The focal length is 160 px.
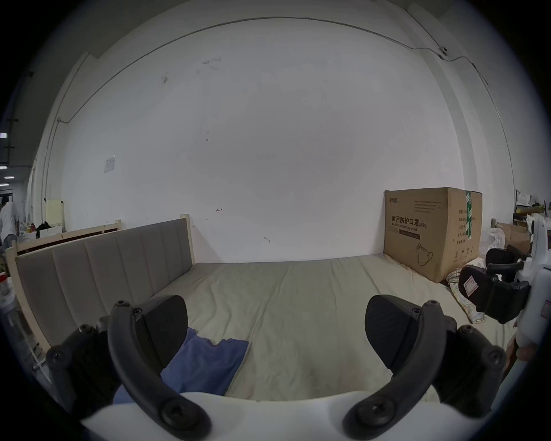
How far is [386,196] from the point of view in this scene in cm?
107.2

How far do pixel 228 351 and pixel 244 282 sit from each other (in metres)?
0.486

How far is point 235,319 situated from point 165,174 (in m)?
1.208

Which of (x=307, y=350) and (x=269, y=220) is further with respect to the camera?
(x=269, y=220)

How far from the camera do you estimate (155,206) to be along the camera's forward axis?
3.726 ft

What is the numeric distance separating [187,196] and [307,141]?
97.7cm

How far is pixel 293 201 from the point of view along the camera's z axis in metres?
1.104

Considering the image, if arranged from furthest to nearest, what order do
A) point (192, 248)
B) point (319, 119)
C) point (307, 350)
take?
point (192, 248), point (319, 119), point (307, 350)

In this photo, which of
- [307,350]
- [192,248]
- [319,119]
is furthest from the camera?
[192,248]

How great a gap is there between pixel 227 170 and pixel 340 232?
3.042 ft

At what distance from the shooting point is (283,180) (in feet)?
3.576

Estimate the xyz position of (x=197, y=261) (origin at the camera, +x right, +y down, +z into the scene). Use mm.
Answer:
(-618, 322, 1173)

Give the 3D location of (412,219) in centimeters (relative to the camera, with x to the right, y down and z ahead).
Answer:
(85.7, -0.9, 79.3)

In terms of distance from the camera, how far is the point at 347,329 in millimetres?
430

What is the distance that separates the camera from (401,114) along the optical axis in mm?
956

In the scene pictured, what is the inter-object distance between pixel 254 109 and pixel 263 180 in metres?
0.564

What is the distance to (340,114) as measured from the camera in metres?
1.008

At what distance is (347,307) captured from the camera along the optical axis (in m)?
0.551

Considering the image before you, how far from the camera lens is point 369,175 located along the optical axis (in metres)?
1.061

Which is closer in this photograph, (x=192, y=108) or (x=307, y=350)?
(x=307, y=350)

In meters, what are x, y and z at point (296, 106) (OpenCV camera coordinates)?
(0.150, -0.851, 1.018)

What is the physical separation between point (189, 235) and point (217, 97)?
1132mm
